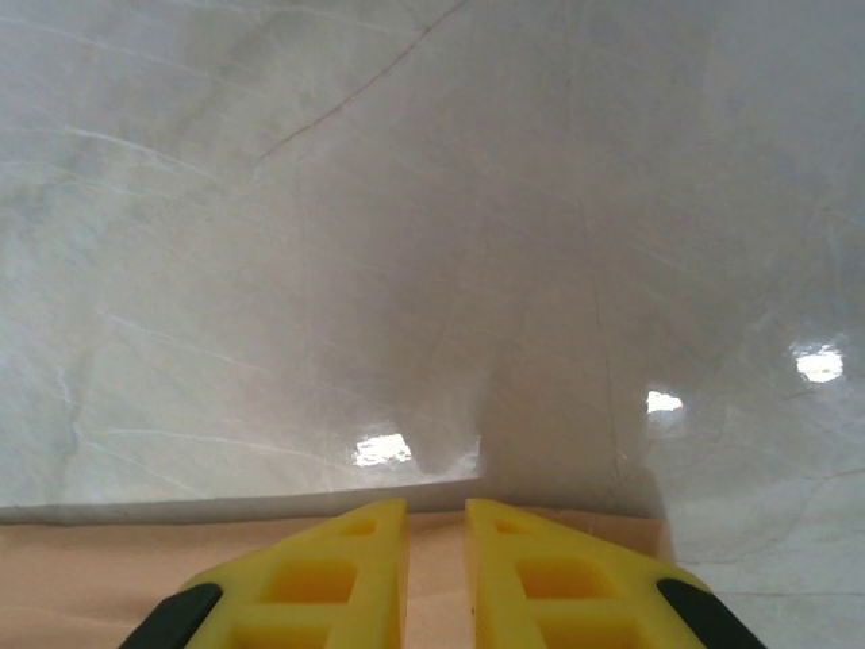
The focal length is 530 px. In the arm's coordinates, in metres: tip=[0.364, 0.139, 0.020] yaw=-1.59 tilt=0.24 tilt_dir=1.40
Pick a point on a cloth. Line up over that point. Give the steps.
Cloth: at (79, 587)
Where the gripper would land: (444, 494)
Gap right in the image ~ -0.099 m
Gap up in the image ~ -0.049 m
Image right, in the arm's axes = (cos(yaw), sin(yaw)) = (cos(-1.59), sin(-1.59)) = (-0.019, -1.000)
Image up, in the arm's axes = (-sin(yaw), cos(yaw)) = (1.000, -0.019)
Move = gap right * image right + gap up * image up = -0.099 * (-0.019, -1.000) + (-0.049) * (1.000, -0.019) = (-0.047, 0.100) m
Target = tip + move = (0.364, 0.139) + (-0.047, 0.100) = (0.317, 0.239) m
Length of the move = sqrt((-0.047)**2 + 0.100**2) = 0.110 m
Lined up before the move (within 0.02 m)? 0.110 >= 0.02, so no
